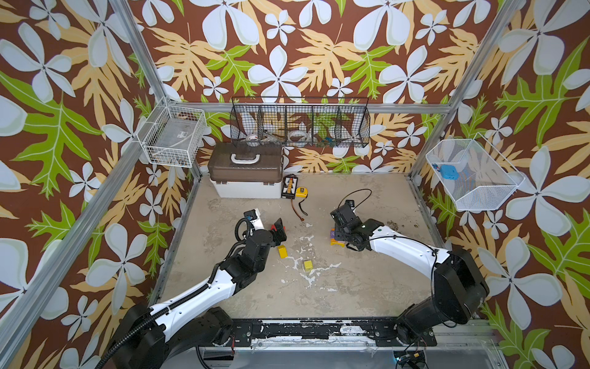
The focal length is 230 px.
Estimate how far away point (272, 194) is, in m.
1.108
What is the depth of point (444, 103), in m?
0.950
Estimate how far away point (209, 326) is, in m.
0.600
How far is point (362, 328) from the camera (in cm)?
77.2
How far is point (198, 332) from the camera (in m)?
0.567
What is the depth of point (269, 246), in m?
0.606
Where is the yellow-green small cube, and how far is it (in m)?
(308, 267), 0.887 m
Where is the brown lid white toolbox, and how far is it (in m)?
(238, 171), 0.986 m
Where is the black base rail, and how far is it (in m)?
(296, 333), 0.763 m
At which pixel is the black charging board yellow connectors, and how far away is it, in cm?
(290, 181), 117.1 cm
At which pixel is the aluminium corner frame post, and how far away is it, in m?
(457, 96), 0.905 m
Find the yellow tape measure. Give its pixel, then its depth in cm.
(301, 191), 112.8 cm
